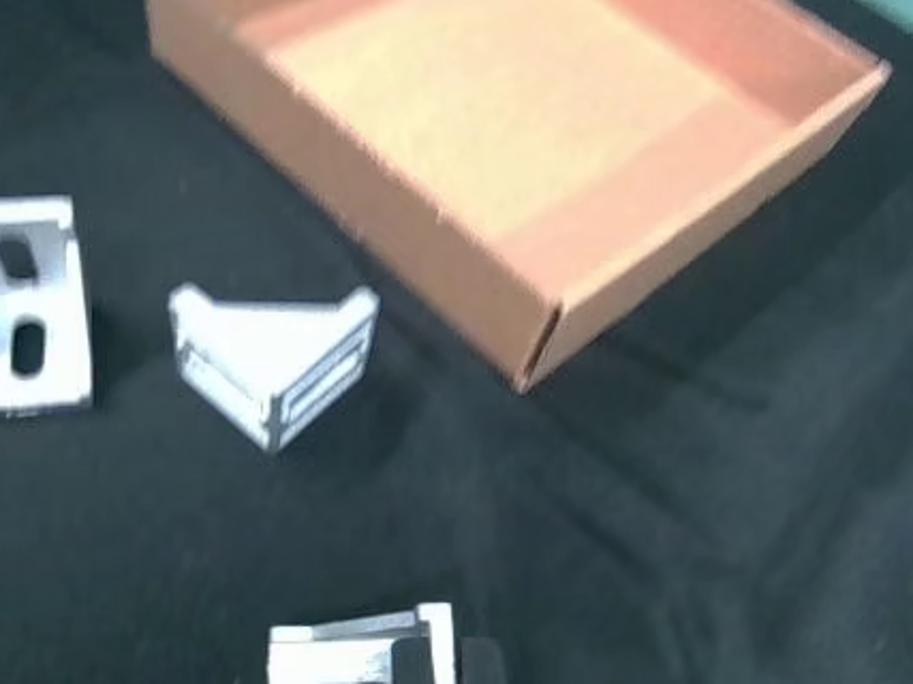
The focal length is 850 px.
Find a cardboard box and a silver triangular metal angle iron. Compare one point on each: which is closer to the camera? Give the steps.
Cardboard box: pixel (527, 90), depth ~ 34.3 cm
Silver triangular metal angle iron: pixel (270, 364), depth ~ 21.2 cm
Depths: 21.2 < 34.3
Closer: silver triangular metal angle iron
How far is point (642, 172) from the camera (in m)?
0.325
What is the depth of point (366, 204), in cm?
26.7
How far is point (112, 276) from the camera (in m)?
0.262
